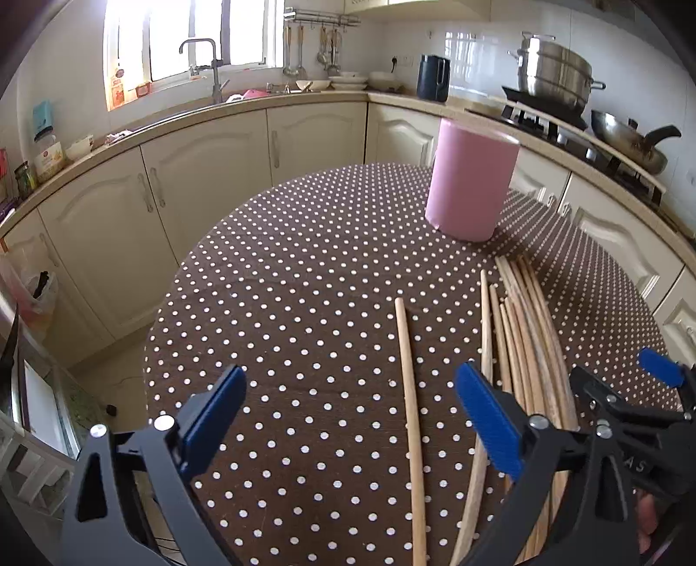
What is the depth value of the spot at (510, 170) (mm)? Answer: 200
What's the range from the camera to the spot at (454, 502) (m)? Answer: 0.092
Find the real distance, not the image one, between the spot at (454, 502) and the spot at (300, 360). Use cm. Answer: 11.4
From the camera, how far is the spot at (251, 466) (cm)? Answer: 10.0
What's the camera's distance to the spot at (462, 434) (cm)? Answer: 11.8
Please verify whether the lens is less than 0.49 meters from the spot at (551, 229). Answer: yes
